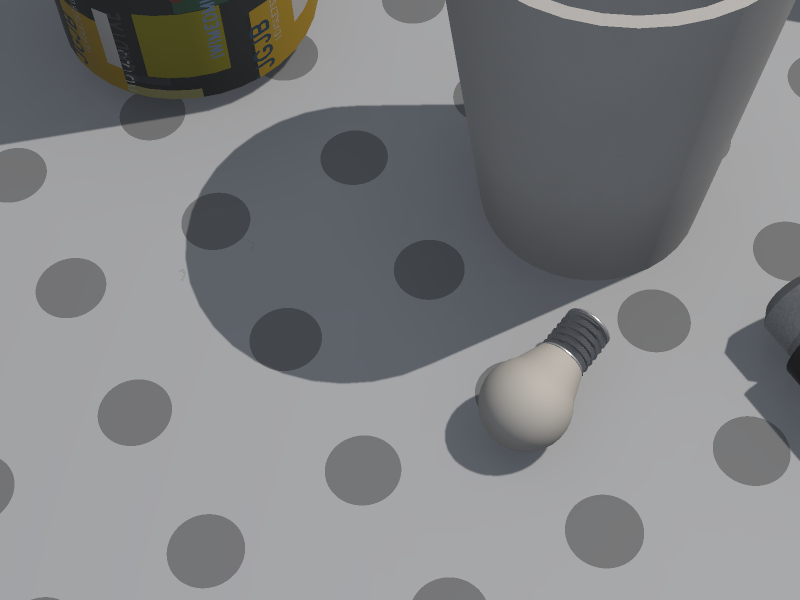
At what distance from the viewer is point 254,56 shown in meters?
0.38

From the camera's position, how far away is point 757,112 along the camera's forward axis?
38.8 cm

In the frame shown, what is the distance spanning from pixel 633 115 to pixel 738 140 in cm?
9.8

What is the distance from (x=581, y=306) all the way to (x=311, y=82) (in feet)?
0.32

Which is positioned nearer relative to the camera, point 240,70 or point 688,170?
point 688,170

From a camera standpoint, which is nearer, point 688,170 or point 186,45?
point 688,170

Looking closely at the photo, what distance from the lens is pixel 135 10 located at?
361mm

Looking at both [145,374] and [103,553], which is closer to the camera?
[103,553]

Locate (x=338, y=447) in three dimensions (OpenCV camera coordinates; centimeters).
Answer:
(-1.4, 3.4, 34.2)

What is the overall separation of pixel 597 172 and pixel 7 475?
0.15 m

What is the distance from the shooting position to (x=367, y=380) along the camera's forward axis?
351 millimetres

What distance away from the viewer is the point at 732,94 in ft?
0.99

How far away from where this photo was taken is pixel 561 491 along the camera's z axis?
33.5 cm

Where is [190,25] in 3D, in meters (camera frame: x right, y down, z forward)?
(-0.051, -0.067, 0.366)

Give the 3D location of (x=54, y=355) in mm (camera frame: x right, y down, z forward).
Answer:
(-83, 13, 357)

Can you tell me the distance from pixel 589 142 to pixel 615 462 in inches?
3.03

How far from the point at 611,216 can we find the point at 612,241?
1.3 centimetres

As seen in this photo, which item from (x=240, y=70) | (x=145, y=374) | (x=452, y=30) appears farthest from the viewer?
(x=240, y=70)

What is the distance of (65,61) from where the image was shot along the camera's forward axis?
405mm

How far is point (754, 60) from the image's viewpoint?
0.968ft

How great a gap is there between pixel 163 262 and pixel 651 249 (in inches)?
4.69

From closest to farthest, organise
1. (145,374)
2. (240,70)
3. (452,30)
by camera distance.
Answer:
(452,30) → (145,374) → (240,70)

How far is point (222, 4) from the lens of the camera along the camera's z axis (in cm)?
36.3
